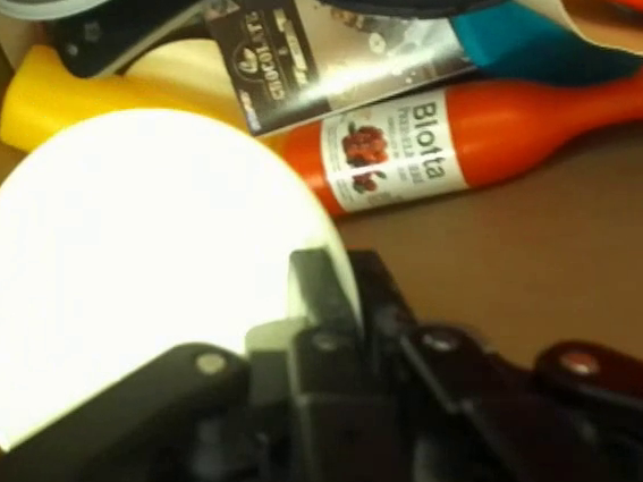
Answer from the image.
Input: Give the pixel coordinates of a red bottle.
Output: <480, 132>
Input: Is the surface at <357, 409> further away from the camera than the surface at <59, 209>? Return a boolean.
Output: False
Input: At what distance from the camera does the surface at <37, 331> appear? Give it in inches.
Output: 7.2 in
